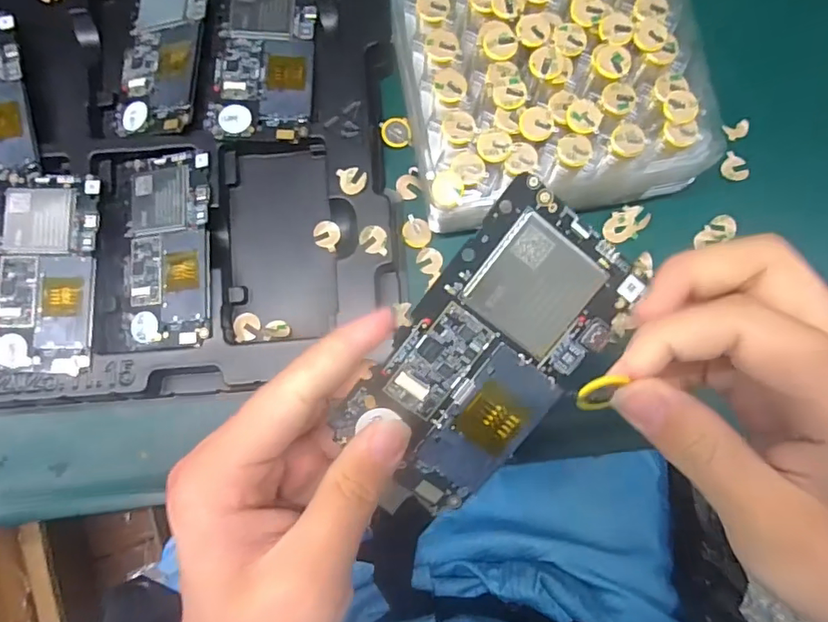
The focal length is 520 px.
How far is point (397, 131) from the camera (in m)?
0.352
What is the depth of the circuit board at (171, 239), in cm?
33.1
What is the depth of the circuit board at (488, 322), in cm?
20.4
